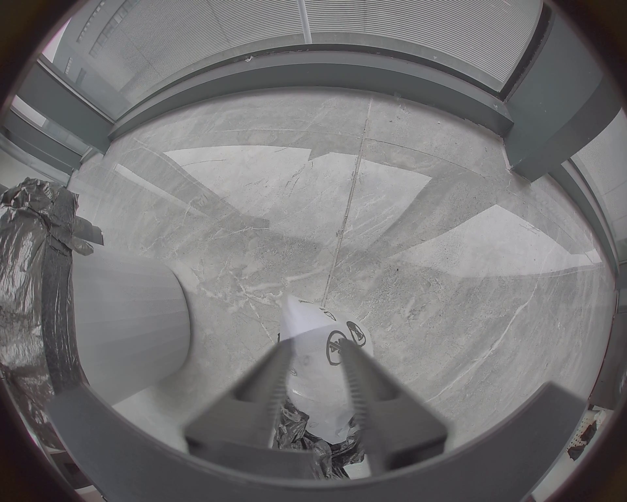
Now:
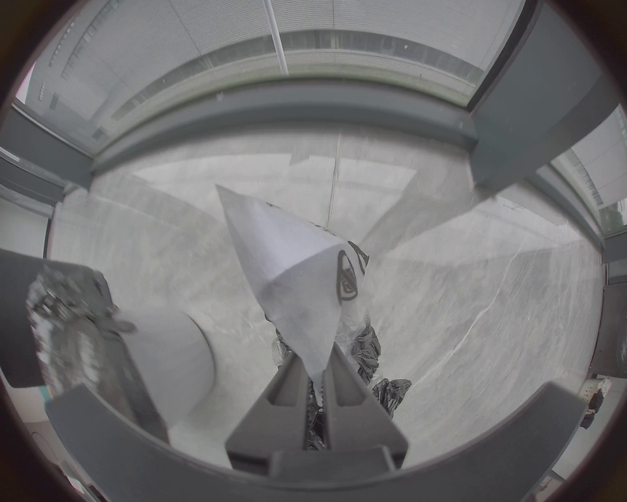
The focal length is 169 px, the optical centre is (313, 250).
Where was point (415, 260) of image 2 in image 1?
[452, 232]
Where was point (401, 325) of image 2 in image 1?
[432, 310]
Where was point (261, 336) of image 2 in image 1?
[253, 305]
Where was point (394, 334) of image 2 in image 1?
[424, 322]
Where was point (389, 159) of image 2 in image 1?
[423, 126]
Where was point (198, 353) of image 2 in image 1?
[171, 314]
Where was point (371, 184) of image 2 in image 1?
[404, 145]
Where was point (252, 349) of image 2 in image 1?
[239, 321]
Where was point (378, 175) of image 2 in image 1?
[412, 138]
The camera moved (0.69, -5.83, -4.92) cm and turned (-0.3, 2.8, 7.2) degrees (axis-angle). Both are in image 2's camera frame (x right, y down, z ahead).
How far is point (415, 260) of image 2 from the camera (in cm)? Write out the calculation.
In image 1: (452, 232)
Lens distortion: too large to triangulate
Depth by eye ~ 22.9 cm
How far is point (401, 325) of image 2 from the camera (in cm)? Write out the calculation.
In image 1: (432, 310)
Lens distortion: too large to triangulate
Depth by eye ~ 21.9 cm
